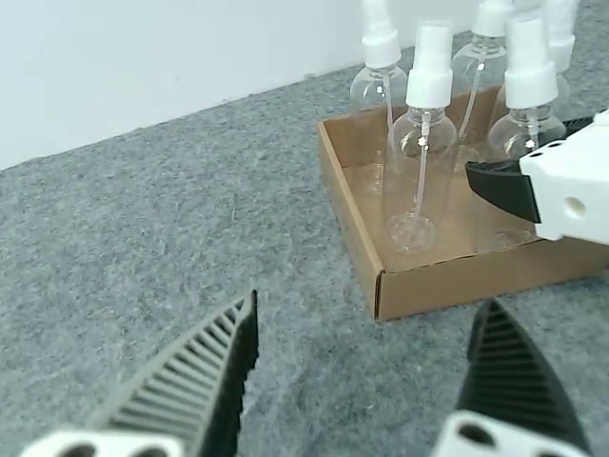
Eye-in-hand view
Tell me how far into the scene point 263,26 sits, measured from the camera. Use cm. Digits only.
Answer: 43.5
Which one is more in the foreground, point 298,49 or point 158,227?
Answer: point 158,227
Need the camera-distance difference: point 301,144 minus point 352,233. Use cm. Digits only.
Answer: 13.1
